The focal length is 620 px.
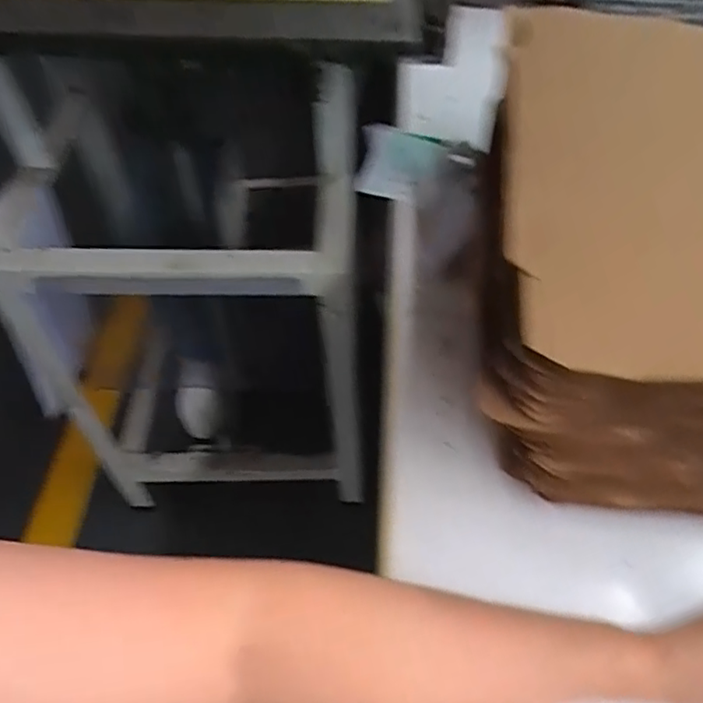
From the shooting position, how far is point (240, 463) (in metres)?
1.078

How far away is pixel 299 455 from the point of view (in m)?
1.087

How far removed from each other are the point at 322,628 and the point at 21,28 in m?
0.597

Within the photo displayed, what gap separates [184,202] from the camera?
114.0 cm

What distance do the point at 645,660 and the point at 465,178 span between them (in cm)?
42.9

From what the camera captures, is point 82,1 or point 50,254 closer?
point 82,1

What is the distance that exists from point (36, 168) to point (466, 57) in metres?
0.535

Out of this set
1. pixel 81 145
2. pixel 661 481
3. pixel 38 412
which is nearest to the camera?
pixel 661 481

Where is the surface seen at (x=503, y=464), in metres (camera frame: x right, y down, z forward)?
(0.113, 0.084, 0.444)

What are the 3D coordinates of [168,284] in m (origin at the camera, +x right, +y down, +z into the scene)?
(-0.205, -0.074, 0.729)

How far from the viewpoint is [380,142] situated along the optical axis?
0.655 metres

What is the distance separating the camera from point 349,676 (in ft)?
1.037

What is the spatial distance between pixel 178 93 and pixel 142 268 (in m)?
0.239

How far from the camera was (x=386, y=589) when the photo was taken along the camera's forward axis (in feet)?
1.118

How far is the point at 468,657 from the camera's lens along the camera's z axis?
1.065 feet

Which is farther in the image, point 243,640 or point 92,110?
point 92,110

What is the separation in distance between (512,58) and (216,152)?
621mm

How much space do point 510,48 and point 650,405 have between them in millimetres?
376

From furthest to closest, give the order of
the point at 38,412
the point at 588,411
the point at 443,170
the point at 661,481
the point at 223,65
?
the point at 38,412, the point at 223,65, the point at 443,170, the point at 661,481, the point at 588,411

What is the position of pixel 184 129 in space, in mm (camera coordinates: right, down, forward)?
(-240, -323, 949)

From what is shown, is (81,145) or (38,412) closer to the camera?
(38,412)

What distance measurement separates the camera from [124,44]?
2.051 feet

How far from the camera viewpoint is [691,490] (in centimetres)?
38.3
